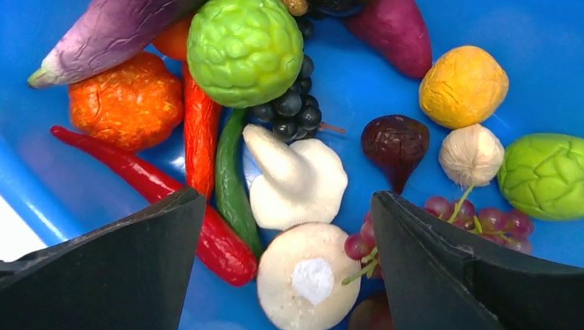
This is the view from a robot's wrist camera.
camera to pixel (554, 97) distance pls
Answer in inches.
I'd say 9.6 in.

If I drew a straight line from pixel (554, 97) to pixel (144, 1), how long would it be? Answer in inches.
That's roughly 10.9 in.

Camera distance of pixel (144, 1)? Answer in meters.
Roughly 0.178 m.

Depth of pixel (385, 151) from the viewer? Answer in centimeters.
It's about 24.9 cm away.

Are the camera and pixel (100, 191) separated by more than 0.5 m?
No.

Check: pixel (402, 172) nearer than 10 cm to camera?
No.

